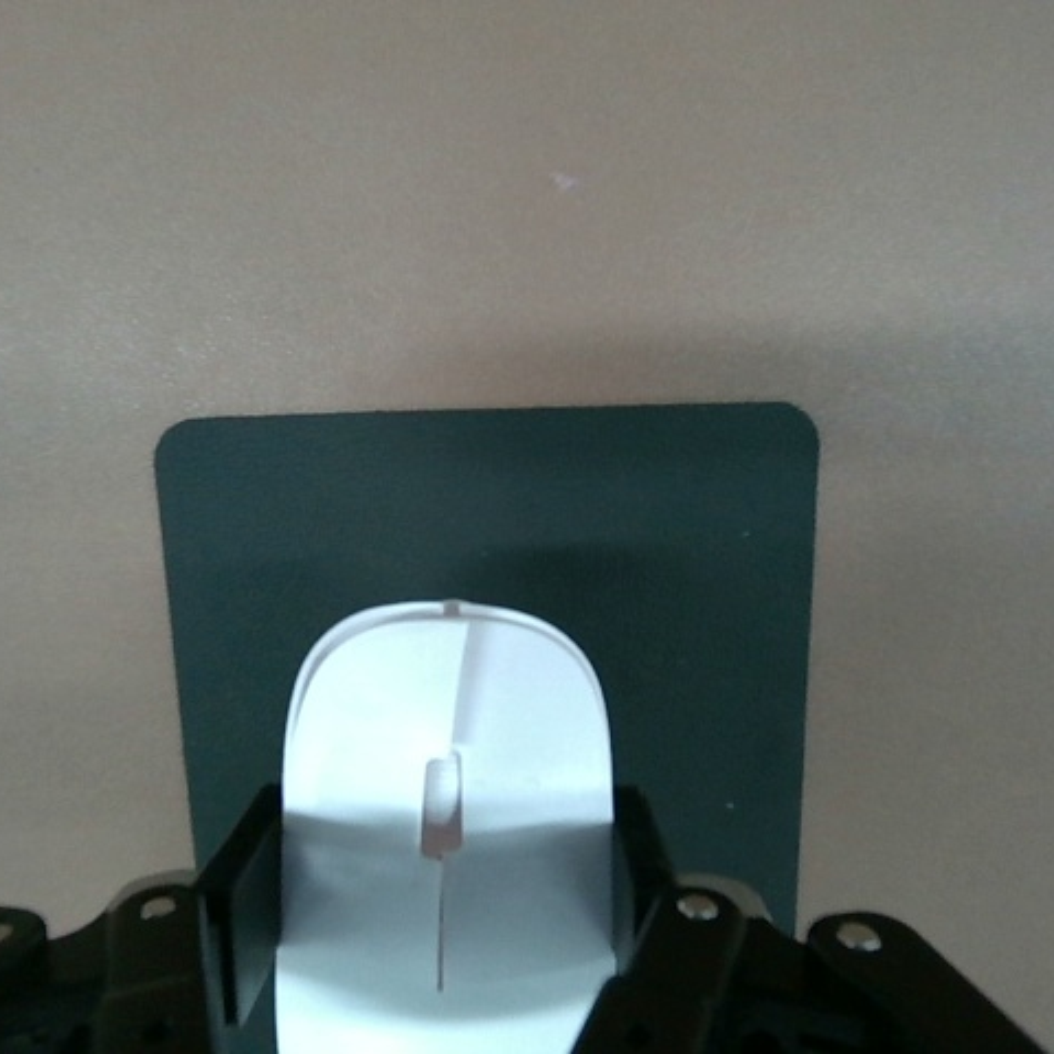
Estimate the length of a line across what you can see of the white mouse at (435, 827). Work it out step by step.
Real size ~ 5.3 cm
Edges: (284, 827), (611, 827)
Size in pixels = 611 - 284 = 327 px
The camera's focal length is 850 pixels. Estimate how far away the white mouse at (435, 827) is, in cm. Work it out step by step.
Depth = focal length * real size / size in pixels = 850 * 5.3 / 327 = 13.8 cm
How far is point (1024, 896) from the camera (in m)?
0.243
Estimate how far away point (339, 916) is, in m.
0.136
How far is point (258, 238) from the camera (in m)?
0.201
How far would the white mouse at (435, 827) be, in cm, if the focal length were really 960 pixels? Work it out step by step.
Depth = focal length * real size / size in pixels = 960 * 5.3 / 327 = 15.6 cm
